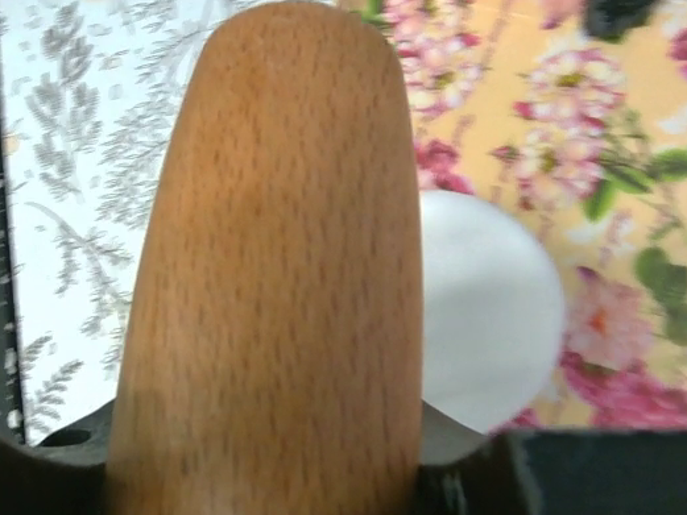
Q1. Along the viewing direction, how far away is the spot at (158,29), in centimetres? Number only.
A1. 27.6

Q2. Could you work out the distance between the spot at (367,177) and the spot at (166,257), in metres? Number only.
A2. 0.024

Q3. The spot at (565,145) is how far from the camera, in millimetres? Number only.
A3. 242

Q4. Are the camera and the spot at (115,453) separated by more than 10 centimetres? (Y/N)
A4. N.

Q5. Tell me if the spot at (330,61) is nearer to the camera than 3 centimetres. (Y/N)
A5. N.

